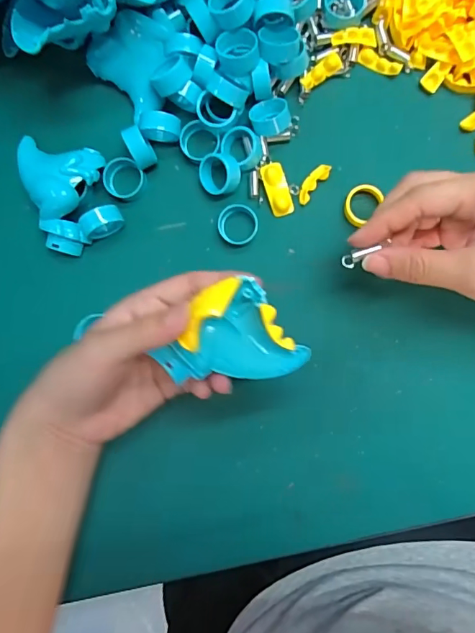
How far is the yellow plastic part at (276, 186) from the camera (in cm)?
29.4
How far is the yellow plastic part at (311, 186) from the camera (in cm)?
29.7
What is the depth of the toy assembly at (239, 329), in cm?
24.0
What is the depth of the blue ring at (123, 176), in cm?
29.3
